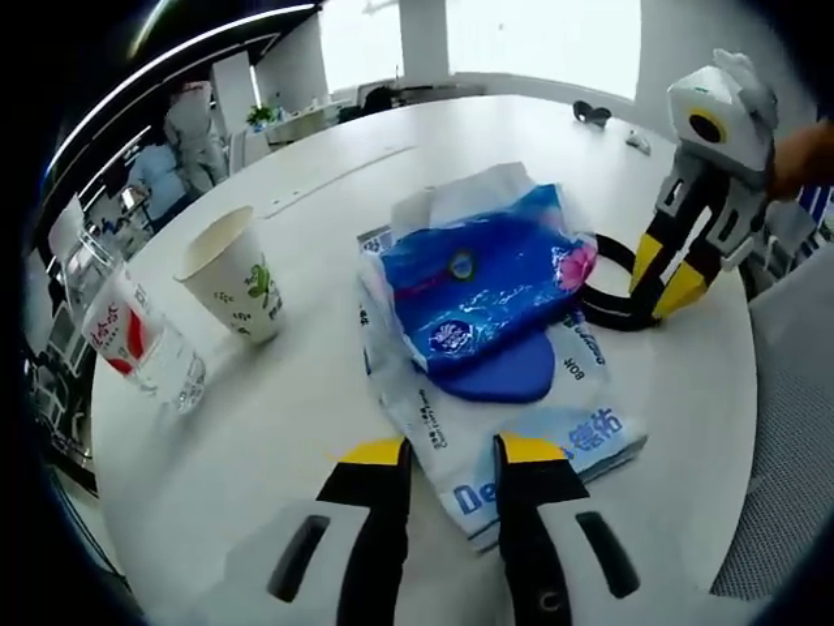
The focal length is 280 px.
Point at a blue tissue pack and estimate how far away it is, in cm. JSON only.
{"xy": [476, 281], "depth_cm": 15.6}
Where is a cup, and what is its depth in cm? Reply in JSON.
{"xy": [227, 274], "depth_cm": 11.8}
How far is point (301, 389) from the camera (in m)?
0.148
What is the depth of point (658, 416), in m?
0.121
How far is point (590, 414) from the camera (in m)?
0.122
